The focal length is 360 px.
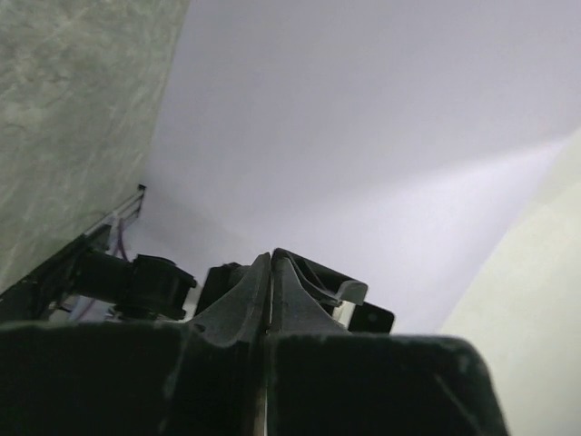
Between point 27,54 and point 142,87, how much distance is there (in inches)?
11.28

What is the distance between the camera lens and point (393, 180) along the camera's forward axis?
2.545 ft

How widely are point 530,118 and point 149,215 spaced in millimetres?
840

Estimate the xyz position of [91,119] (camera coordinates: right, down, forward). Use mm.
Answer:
(-219, -112, 390)

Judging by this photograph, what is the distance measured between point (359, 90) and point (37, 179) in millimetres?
582

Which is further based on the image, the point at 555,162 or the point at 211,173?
the point at 555,162

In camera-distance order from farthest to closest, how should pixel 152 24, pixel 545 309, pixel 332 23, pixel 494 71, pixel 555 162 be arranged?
pixel 545 309 → pixel 555 162 → pixel 494 71 → pixel 332 23 → pixel 152 24

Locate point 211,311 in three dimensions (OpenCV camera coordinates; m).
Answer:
(-0.019, 0.022, 0.087)

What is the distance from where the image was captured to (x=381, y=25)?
2.220ft

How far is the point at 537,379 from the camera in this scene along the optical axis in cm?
101.8

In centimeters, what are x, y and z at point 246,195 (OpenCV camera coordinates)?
(-9.2, -5.3, 76.6)

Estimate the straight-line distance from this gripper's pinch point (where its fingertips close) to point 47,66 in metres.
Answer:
0.267

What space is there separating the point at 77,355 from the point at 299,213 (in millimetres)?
756

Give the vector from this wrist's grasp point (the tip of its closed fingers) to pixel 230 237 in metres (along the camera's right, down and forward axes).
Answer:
(-0.126, 0.021, 0.646)

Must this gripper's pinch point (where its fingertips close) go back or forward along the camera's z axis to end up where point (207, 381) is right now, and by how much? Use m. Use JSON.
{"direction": "back", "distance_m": 0.104}

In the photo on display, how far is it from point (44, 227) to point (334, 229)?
1.851 feet

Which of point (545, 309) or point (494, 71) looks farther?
point (545, 309)

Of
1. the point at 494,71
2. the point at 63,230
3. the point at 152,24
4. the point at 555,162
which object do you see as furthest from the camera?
the point at 555,162

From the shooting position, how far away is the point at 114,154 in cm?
50.4

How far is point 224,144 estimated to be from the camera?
72.7 centimetres

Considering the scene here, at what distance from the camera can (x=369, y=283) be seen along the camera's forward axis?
856mm

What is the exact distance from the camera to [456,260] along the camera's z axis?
0.849 metres

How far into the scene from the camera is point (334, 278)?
313 mm

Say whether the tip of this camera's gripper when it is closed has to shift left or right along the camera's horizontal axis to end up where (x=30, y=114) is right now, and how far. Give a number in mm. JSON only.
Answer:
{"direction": "left", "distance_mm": 200}

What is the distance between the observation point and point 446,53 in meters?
0.699

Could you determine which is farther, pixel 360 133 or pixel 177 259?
pixel 177 259

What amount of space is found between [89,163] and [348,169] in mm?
500
